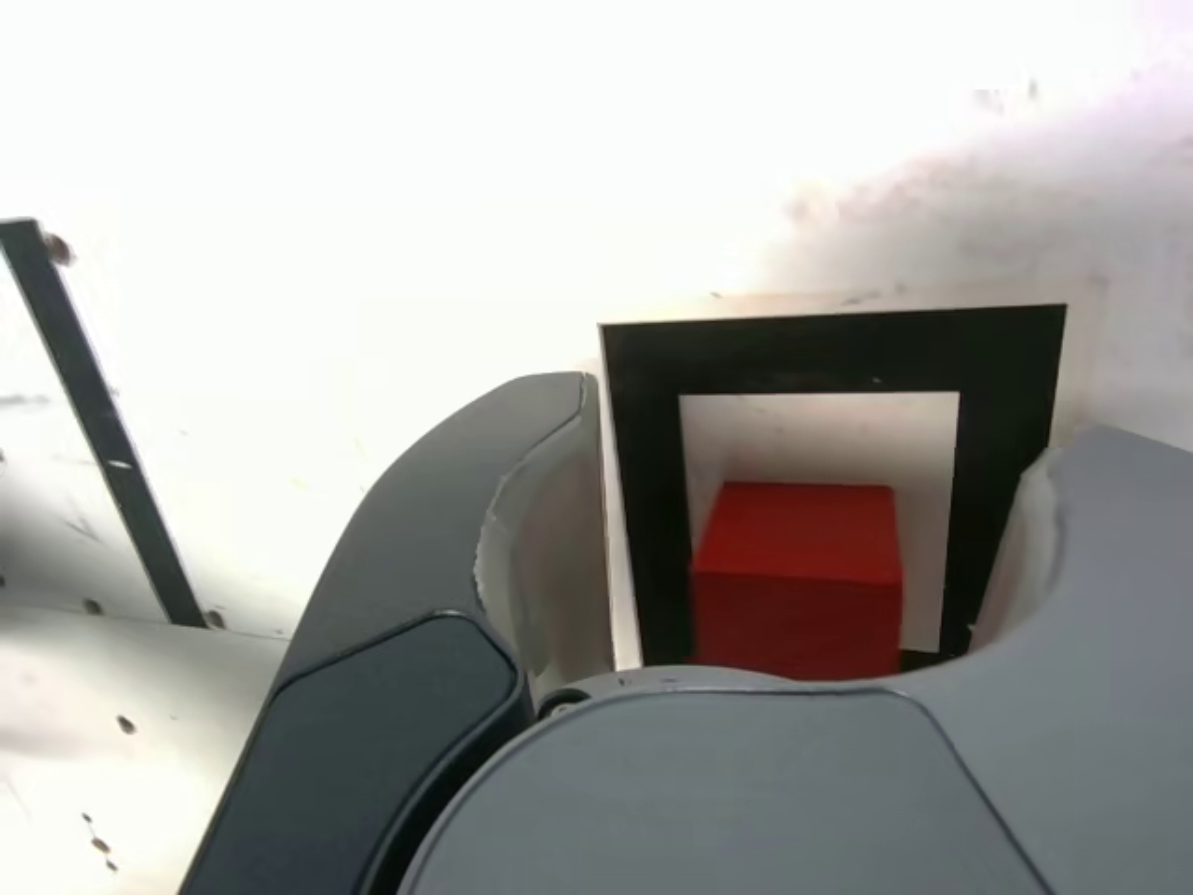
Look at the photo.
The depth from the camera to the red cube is 14.4 centimeters.
